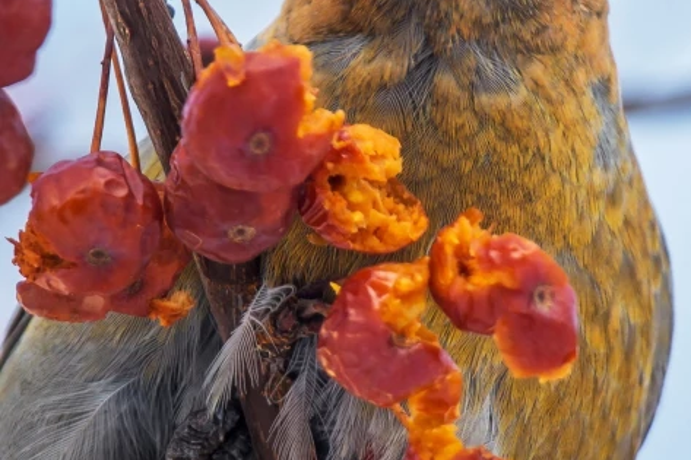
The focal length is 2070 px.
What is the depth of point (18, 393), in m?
0.324
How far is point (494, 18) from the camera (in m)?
0.309
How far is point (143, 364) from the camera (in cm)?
30.6
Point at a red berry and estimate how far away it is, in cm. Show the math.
Position in the image: (506, 297)
Edge pixels: (440, 231), (573, 362)
Apparent span = sqrt((573 - 440)^2 + (362 - 231)^2) = 187 px
Actual span ≈ 2.2 cm
Distance = focal length * actual span / apparent span = 2070 * 2.2 / 187 = 24.4 cm
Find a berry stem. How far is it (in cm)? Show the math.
Position in the image: (102, 94)
Edge pixels: (95, 151), (104, 18)
Apparent span = sqrt((104 - 95)^2 + (151 - 18)^2) = 133 px
Actual span ≈ 1.5 cm
Distance = focal length * actual span / apparent span = 2070 * 1.5 / 133 = 23.3 cm
